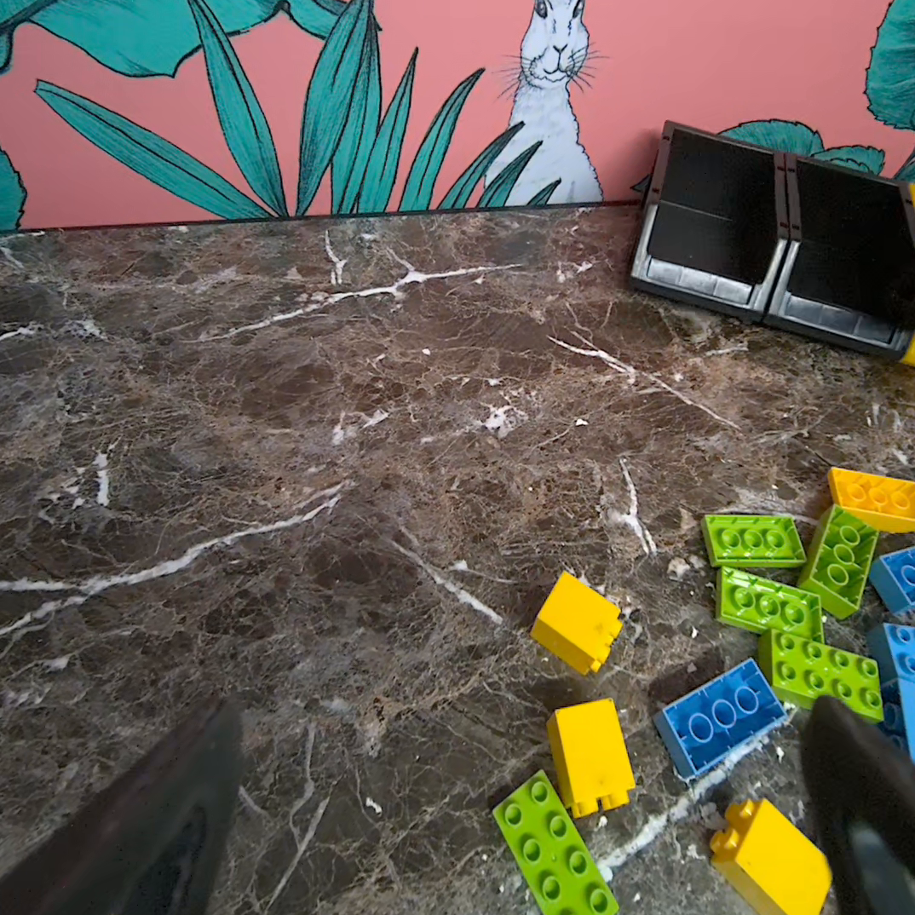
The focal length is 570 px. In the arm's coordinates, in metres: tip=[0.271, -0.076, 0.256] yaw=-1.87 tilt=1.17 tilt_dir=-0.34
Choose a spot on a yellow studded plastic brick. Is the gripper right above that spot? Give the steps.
Yellow studded plastic brick: pixel (579, 618)
Where the gripper would land: (450, 857)
Error right in the image ~ 0.064 m
Error up in the image ~ 0.100 m
Image right, in the arm's axes = (cos(yaw), sin(yaw)) = (cos(-1.87), sin(-1.87)) = (-0.295, -0.956)
Image up, in the arm's axes = (-sin(yaw), cos(yaw)) = (0.956, -0.295)
Move = error right * image right + error up * image up = 0.064 * (-0.295, -0.956) + 0.100 * (0.956, -0.295) = (0.077, -0.091) m
Target = tip + move = (0.271, -0.076) + (0.077, -0.091) = (0.348, -0.167) m
Length of the move = sqrt(0.077**2 + (-0.091)**2) = 0.119 m
Lined up (within 0.02 m)? 0.119 >= 0.02, so no
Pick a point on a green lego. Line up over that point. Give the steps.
Green lego: pixel (573, 895)
Where the gripper would land: (450, 857)
Error right in the image ~ 0.059 m
Error up in the image ~ -0.013 m
Image right, in the arm's axes = (cos(yaw), sin(yaw)) = (cos(-1.87), sin(-1.87)) = (-0.295, -0.956)
Image up, in the arm's axes = (-sin(yaw), cos(yaw)) = (0.956, -0.295)
Move = error right * image right + error up * image up = 0.059 * (-0.295, -0.956) + (-0.013) * (0.956, -0.295) = (-0.030, -0.053) m
Target = tip + move = (0.271, -0.076) + (-0.030, -0.053) = (0.241, -0.129) m
Length of the move = sqrt((-0.030)**2 + (-0.053)**2) = 0.061 m
Already lined up (within 0.02 m)? 0.061 >= 0.02, so no
